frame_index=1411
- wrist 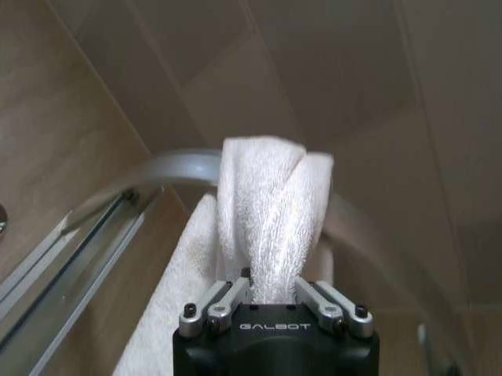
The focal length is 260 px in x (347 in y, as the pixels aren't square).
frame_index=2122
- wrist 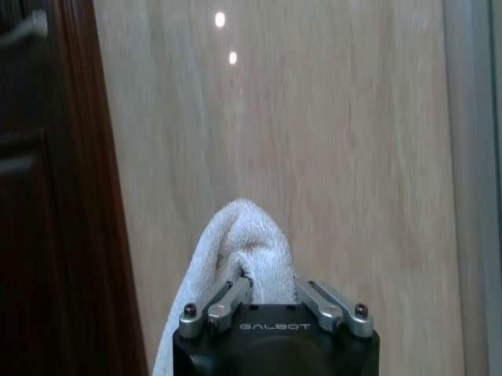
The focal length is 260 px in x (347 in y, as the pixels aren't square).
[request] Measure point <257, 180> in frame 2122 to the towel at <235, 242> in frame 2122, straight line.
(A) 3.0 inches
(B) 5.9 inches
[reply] B
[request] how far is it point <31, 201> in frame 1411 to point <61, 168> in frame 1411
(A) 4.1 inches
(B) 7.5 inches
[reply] A
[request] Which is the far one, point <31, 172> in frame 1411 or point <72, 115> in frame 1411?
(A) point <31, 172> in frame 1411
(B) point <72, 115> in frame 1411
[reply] B
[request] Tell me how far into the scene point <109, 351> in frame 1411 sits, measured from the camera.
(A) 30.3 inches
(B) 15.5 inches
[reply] A
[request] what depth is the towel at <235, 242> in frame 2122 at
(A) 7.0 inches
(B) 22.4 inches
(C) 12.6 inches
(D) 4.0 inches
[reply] A
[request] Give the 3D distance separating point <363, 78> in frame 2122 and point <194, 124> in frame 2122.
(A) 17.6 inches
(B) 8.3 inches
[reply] B
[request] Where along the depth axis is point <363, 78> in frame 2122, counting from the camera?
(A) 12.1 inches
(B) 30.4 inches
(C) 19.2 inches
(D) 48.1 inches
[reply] A
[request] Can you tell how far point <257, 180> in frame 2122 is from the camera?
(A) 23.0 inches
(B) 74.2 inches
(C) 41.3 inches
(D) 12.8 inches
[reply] D
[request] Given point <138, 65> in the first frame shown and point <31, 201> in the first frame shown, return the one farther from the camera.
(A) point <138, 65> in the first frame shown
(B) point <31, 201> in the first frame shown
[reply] A
